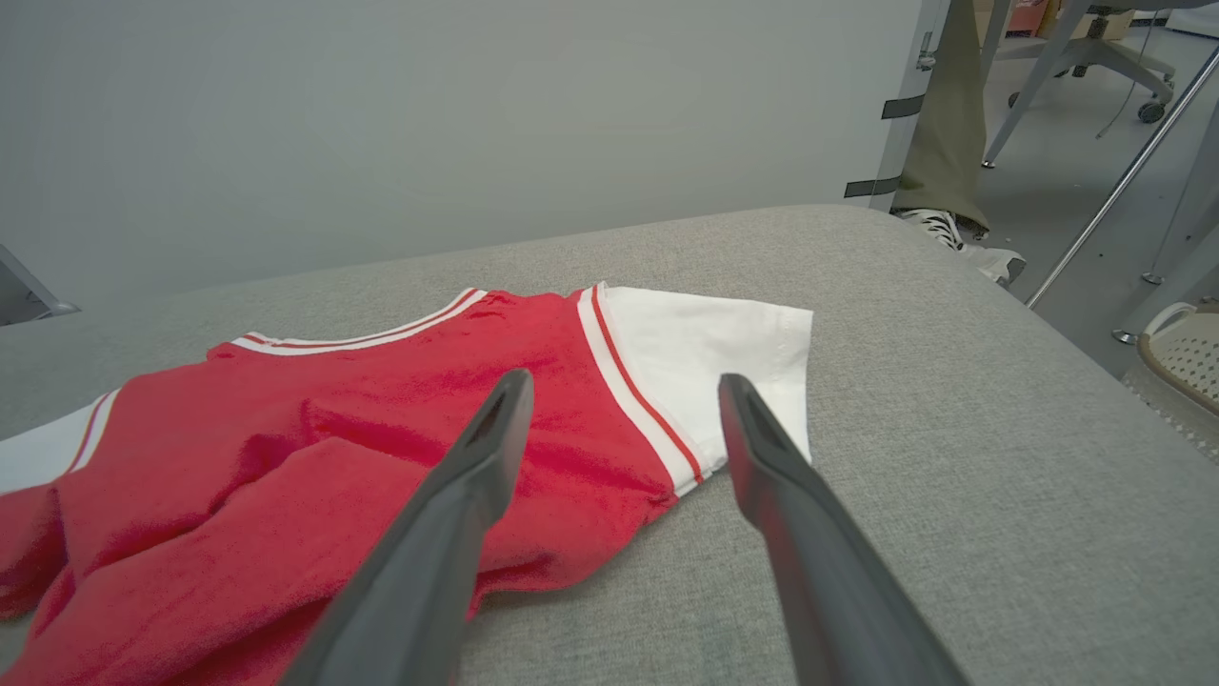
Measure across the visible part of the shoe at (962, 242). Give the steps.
Actual span ≈ 19.0 cm
Endpoints: (909, 210), (1018, 275)
Span in the image = sqrt((1018 - 909)^2 + (275 - 210)^2) = 127 px
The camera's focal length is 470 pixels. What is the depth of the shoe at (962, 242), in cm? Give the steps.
Depth = focal length * actual span / span in the image = 470 * 19.0 / 127 = 70.3 cm
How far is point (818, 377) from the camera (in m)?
0.250
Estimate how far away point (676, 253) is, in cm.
36.3
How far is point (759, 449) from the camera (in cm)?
8.5
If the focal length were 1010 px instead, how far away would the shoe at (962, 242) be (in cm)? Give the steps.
Depth = focal length * actual span / span in the image = 1010 * 19.0 / 127 = 151.1 cm
